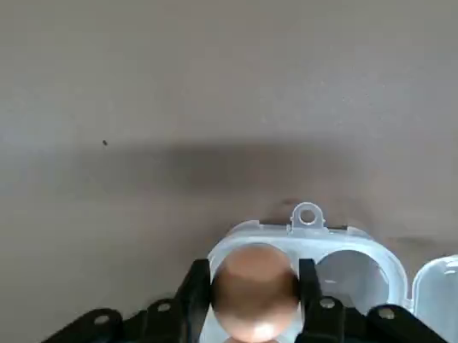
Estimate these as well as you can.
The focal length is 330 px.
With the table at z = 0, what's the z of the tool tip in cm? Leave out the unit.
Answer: 3.9
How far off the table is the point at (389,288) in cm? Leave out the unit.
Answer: 2.8
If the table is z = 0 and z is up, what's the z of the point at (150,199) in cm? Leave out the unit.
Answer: 0.0
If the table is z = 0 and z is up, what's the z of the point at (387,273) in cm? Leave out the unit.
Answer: 2.7
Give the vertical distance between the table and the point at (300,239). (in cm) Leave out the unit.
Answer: 3.0
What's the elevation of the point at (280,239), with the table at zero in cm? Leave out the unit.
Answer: 2.9
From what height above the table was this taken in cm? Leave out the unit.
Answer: 19.2
